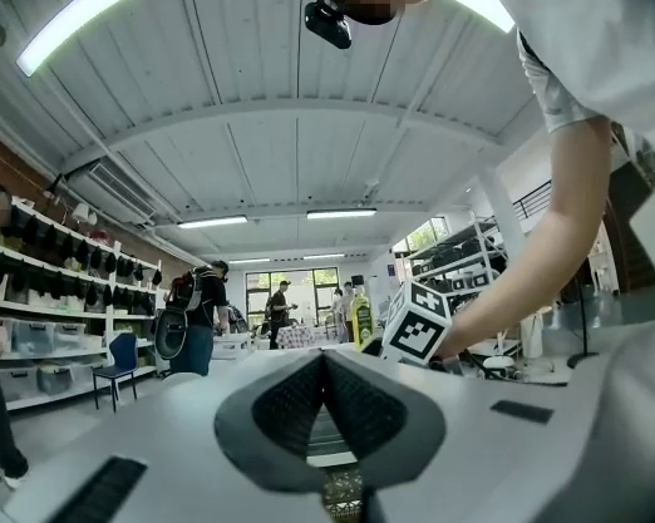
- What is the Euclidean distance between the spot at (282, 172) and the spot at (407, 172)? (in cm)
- approximately 191 cm
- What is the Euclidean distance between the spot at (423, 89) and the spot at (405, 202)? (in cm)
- approximately 259 cm
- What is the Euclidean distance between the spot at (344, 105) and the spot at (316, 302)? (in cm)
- approximately 404 cm
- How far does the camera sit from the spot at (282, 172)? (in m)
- approximately 2.45 m
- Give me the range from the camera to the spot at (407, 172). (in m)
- approximately 2.70 m
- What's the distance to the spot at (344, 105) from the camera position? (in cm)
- approximately 147 cm
